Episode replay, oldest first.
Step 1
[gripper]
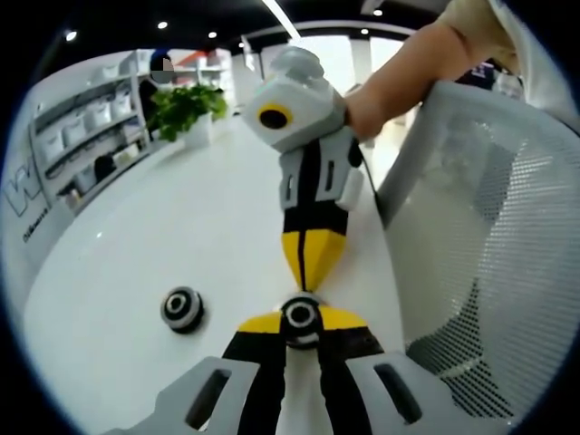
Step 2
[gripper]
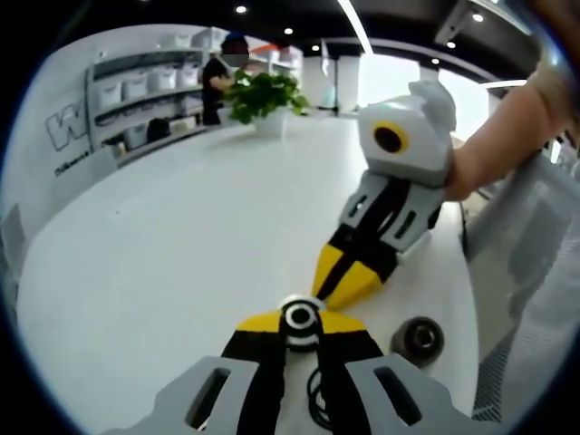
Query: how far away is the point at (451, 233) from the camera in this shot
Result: 8.7in
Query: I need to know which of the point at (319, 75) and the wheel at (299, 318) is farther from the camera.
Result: the point at (319, 75)
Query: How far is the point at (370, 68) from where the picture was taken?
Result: 138.6in
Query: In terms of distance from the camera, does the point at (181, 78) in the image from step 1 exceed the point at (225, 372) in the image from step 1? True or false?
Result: true
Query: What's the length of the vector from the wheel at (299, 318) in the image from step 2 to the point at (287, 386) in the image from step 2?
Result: 2.0in
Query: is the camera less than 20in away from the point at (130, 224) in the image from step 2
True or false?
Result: true
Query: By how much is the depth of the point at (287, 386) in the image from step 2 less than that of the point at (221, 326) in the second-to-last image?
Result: 1.6in
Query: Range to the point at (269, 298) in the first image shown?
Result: 6.1in
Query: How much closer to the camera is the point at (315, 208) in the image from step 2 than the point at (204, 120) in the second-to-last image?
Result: 14.2in
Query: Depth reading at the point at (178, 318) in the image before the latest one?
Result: 4.8in
